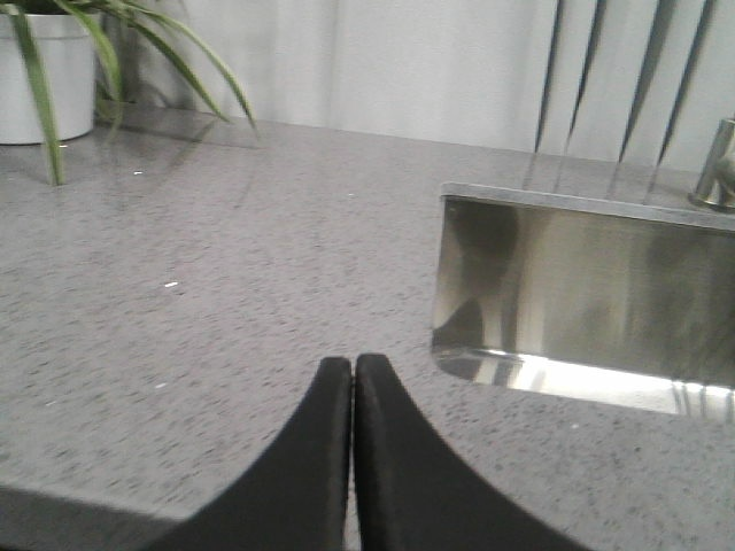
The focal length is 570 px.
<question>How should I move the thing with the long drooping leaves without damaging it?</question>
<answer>Hold it by its container and keep the gripper clear of the leaves so they don't bend or tear.</answer>
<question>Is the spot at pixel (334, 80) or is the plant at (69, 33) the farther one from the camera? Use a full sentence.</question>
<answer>From the camera's viewpoint, the farther of the spot at pixel (334, 80) and the plant at (69, 33) is the spot at pixel (334, 80).</answer>
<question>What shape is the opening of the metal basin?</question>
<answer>It looks roughly rectangular with rounded corners.</answer>
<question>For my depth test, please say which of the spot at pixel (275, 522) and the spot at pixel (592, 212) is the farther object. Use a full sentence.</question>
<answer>Checking the spot at pixel (275, 522) against the spot at pixel (592, 212), the farther from the camera turns out to be the spot at pixel (592, 212).</answer>
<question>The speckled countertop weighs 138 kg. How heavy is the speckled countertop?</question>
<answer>138 kg</answer>
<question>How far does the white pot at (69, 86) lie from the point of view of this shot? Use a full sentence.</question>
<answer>The white pot at (69, 86) appears at a camera distance of 582 mm.</answer>
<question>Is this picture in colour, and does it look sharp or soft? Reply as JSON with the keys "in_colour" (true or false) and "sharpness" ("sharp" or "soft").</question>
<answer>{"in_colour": true, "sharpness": "soft"}</answer>
